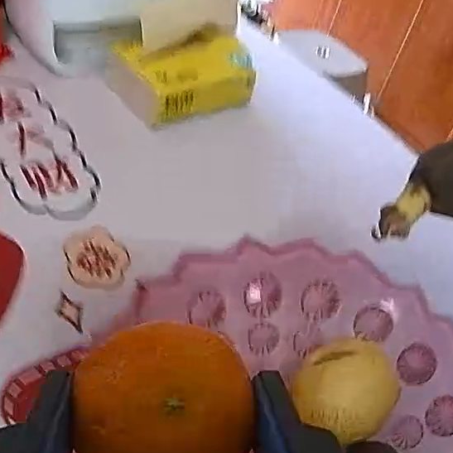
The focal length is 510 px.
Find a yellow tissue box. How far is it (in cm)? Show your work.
Pixel: (206, 74)
Edge pixels: (111, 89), (253, 66)
Size in pixels = √((253 − 111)² + (89 − 66)²) = 144 px
Physical size ≈ 15.3 cm
Depth = focal length × physical size ÷ size in pixels = 510 × 15.3 ÷ 144 = 54.2 cm
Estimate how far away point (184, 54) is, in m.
0.498
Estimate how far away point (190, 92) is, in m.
0.487
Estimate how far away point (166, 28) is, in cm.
47.1
